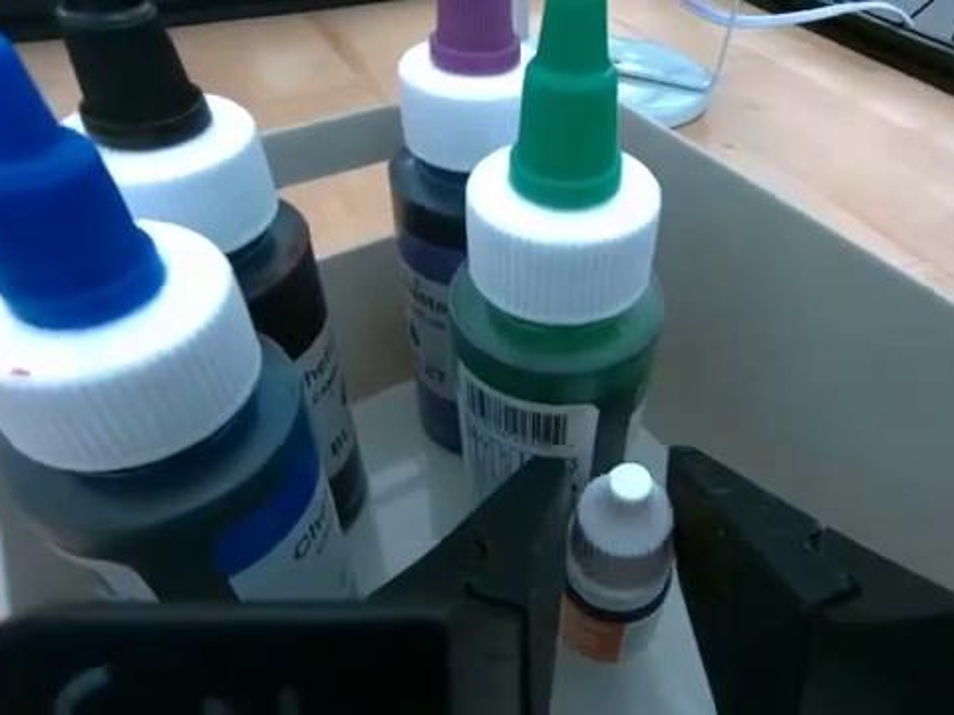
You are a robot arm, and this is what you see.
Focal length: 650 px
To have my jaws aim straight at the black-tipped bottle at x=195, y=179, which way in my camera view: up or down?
Up.

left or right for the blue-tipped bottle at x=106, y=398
Left.

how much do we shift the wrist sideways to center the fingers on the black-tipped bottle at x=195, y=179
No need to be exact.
Left by 61 mm.

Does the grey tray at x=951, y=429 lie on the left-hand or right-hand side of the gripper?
Right.

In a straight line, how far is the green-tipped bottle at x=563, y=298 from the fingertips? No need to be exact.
About 36 mm.

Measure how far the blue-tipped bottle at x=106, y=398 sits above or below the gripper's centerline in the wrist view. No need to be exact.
Up by 29 mm.

